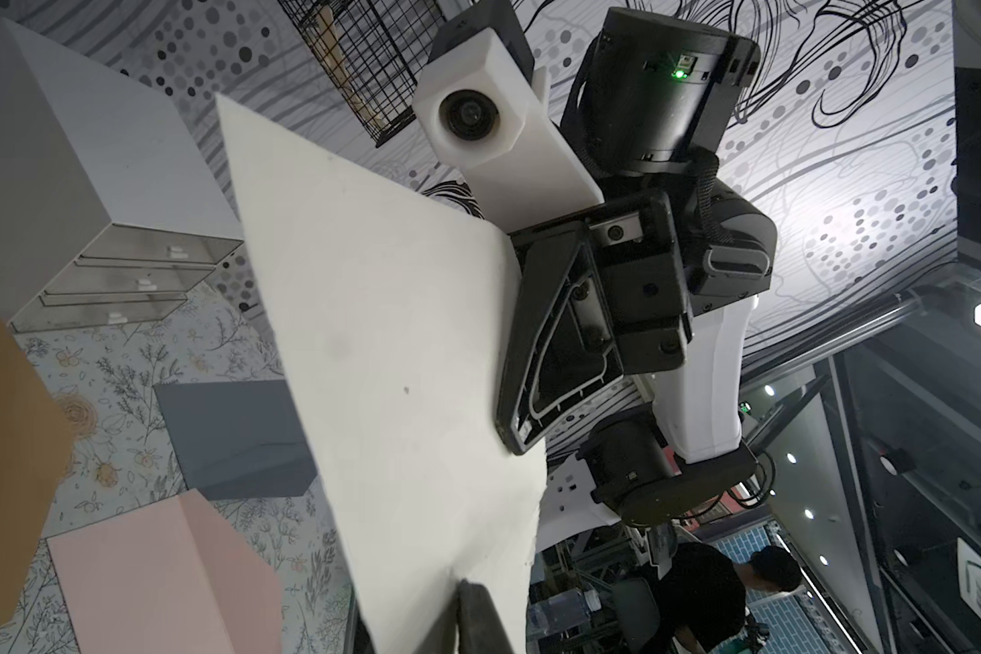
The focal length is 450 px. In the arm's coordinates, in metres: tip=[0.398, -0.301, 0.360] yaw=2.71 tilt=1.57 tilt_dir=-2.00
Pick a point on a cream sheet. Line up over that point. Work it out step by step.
Cream sheet: at (391, 334)
Where the gripper would land: below the picture
Offset right in the picture ≈ -0.045 m
Offset up in the picture ≈ 0.018 m
Picture right, in the arm's axes = (cos(yaw), sin(yaw)) = (cos(2.71), sin(2.71)) = (-0.908, 0.418)
Picture up, in the arm's axes = (-sin(yaw), cos(yaw)) = (-0.418, -0.908)
Move = offset right × picture right + offset up × picture up = -0.045 × (-0.908, 0.418) + 0.018 × (-0.418, -0.908) = (0.033, -0.035) m
Target = tip + move = (0.398, -0.301) + (0.033, -0.035) = (0.431, -0.336) m
Distance to move = √(0.033² + (-0.035)²) = 0.048 m
Lined up before the move (within 0.02 m)? 0.048 ≥ 0.02, so no
